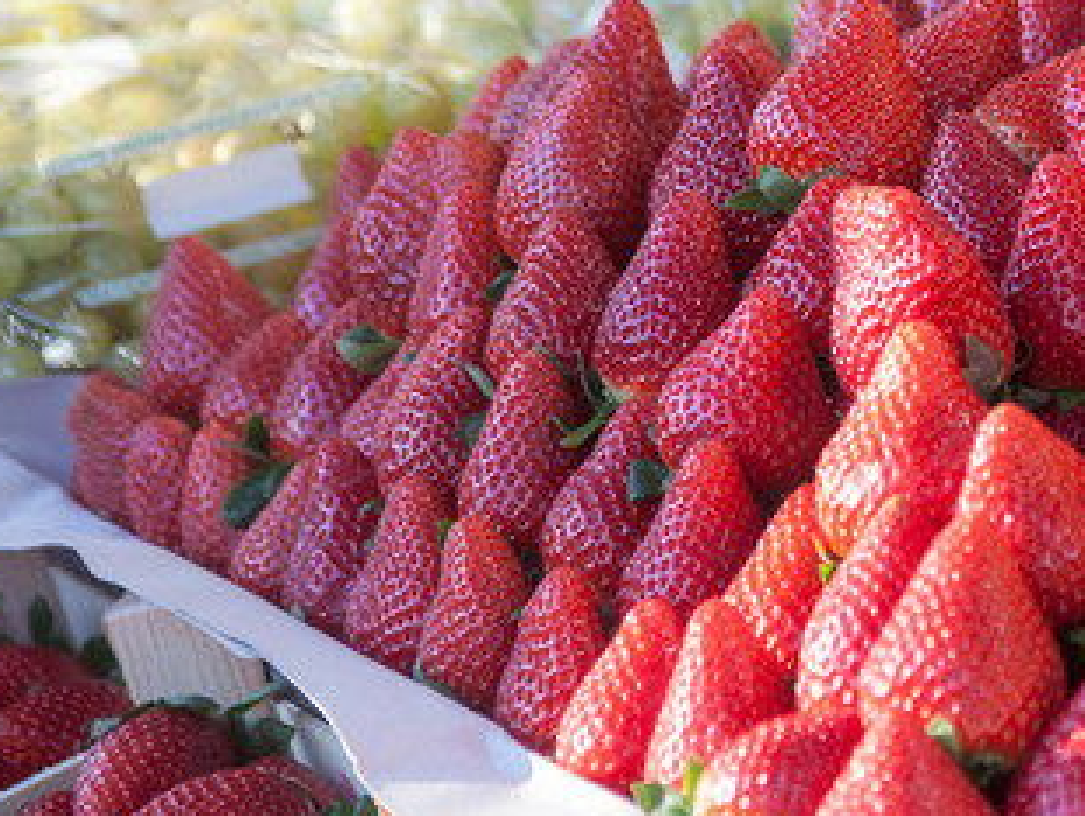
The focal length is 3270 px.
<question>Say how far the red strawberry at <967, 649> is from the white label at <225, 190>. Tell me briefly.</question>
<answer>Roughly 40.8 cm.</answer>
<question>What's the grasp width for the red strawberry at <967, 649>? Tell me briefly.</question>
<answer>3.4 cm, roughly.</answer>
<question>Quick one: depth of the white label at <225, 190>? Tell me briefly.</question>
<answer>It's 92.9 cm away.</answer>
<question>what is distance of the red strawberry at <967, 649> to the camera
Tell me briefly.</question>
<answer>That's 59.0 cm.</answer>
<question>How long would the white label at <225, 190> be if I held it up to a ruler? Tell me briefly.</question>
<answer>It comes to about 4.7 cm.</answer>
